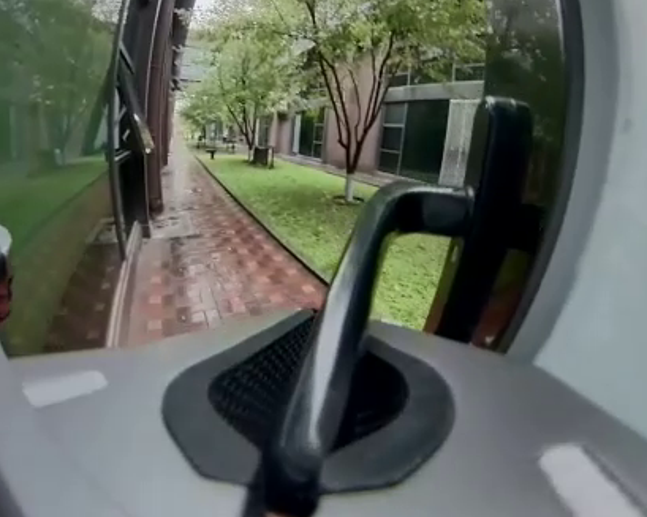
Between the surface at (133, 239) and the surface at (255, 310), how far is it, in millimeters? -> 1470 mm
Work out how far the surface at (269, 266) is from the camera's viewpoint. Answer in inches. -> 93.8 in
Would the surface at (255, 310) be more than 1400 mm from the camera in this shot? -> Yes
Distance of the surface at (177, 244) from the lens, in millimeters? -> 2474 mm
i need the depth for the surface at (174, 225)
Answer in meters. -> 2.863 m
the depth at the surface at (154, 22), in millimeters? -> 1322 mm
